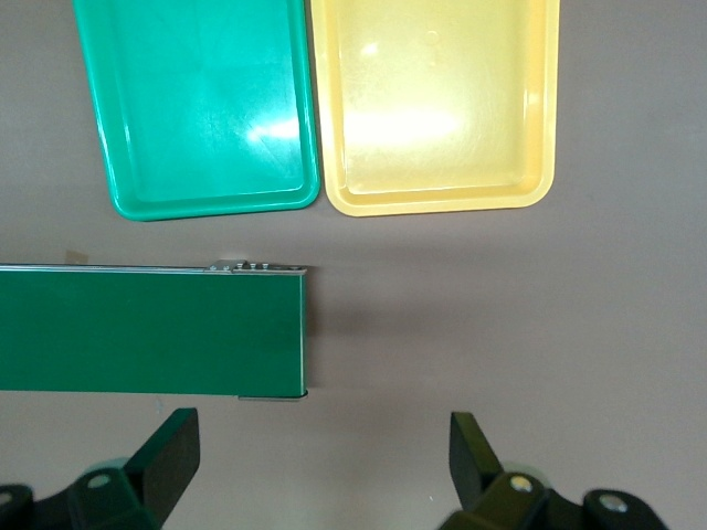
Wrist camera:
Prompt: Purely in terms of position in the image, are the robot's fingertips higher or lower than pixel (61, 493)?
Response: In the image, the robot's fingertips appear higher than pixel (61, 493).

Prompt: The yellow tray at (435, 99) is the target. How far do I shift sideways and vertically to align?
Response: That's 10.8 centimetres right and 21.6 centimetres up.

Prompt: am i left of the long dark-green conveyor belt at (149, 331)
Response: no

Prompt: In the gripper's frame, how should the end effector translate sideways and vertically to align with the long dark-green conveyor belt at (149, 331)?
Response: Move 22.6 centimetres left and 5.4 centimetres down.

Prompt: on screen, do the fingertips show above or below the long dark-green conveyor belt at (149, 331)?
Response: The fingertips appear below the long dark-green conveyor belt at (149, 331) in the camera image.

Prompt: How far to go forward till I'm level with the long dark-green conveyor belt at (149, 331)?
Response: Approx. 32.9 centimetres.

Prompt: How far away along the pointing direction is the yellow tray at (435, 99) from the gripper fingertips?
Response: 36.4 centimetres forward.

